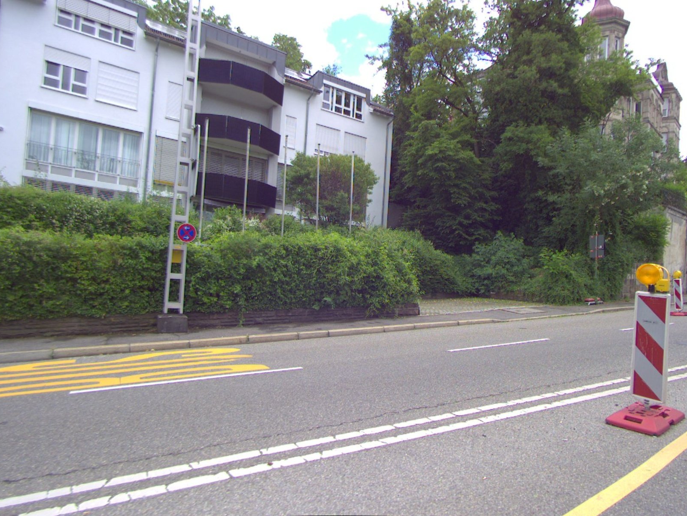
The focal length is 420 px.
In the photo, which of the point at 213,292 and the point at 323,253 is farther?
the point at 323,253

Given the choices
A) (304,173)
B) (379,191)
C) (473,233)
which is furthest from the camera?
(379,191)

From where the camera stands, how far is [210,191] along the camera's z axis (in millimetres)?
21422

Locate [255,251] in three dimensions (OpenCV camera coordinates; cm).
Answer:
(-231, -16, 1110)

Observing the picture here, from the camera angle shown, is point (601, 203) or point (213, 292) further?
point (601, 203)

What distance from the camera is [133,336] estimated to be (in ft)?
28.3

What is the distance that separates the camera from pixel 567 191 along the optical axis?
2036cm

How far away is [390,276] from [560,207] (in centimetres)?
1295

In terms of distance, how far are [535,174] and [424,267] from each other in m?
8.85

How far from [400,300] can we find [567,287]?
9106 millimetres

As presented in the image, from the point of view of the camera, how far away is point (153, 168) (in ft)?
69.3

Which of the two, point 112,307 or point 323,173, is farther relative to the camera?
point 323,173

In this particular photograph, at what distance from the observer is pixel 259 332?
31.0 feet

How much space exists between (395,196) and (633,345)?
97.5 feet

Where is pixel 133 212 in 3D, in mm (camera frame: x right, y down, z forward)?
(-7210, -1507, 14527)

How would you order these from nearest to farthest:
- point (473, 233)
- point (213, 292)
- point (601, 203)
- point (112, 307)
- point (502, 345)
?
point (502, 345), point (112, 307), point (213, 292), point (601, 203), point (473, 233)

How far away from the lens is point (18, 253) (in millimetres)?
8709

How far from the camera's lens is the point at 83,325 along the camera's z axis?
9154 mm

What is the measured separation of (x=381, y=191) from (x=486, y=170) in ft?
22.9

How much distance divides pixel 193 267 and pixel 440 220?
58.3 ft

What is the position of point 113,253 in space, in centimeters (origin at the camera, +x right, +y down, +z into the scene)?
(-513, -10, 944)

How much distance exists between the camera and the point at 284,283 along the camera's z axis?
11.3m

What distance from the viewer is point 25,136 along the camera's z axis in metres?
18.5
